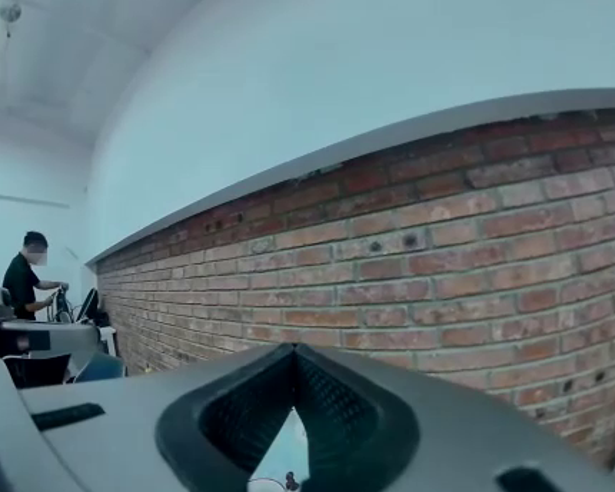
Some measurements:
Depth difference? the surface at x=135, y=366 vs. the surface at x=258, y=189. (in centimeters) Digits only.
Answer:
58.8
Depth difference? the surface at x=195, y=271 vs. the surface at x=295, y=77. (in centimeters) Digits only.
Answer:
37.2
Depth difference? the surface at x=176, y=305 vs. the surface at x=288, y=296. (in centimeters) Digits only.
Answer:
29.1
